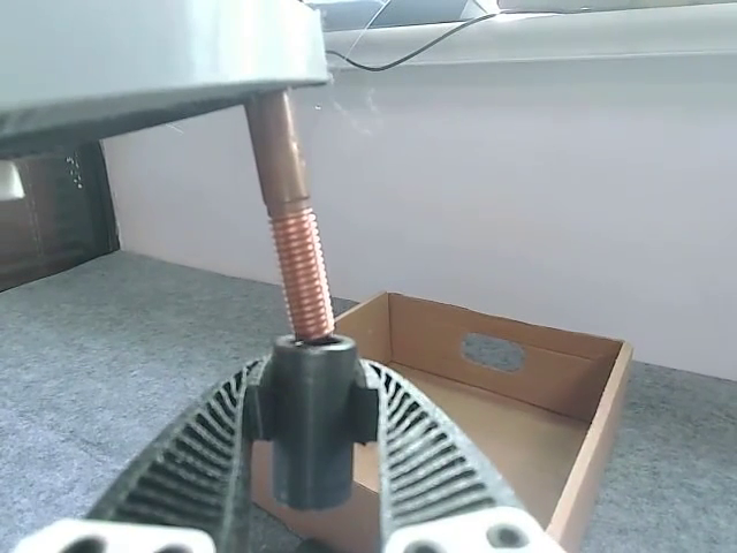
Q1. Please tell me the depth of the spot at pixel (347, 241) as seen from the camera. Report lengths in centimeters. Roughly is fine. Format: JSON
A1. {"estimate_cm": 59}

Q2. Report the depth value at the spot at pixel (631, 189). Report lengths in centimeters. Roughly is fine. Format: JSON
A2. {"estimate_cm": 42}

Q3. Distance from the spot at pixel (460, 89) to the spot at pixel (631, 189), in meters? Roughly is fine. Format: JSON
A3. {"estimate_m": 0.17}

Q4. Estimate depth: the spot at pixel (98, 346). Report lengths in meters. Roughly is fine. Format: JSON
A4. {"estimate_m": 0.53}

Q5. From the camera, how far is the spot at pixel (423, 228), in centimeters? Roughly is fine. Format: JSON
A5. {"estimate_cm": 53}

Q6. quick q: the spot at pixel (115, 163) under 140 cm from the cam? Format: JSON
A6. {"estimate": true}

